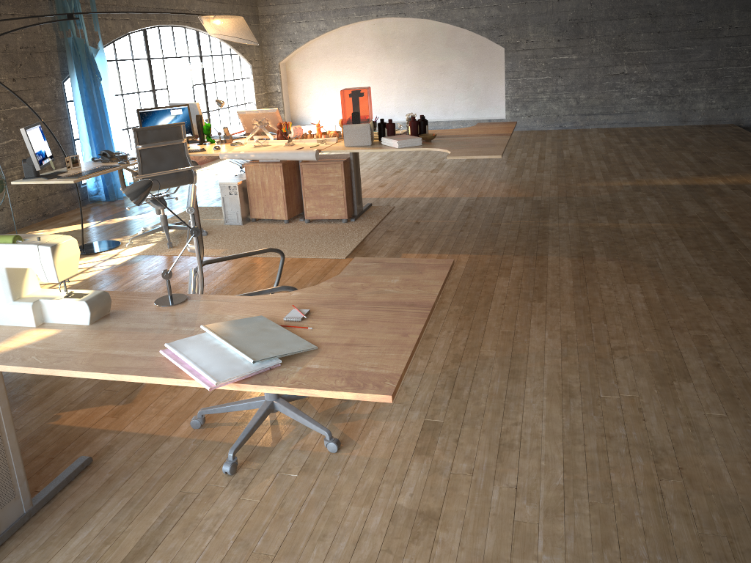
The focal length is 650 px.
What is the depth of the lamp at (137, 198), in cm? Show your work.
Edges: (136, 181), (172, 306)
Actual size: about 41.5 cm
Size in the image = sqrt((172 - 136)^2 + (306 - 181)^2) = 130 px
Depth = focal length * actual size / size in the image = 650 * 41.5 / 130 = 207.5 cm
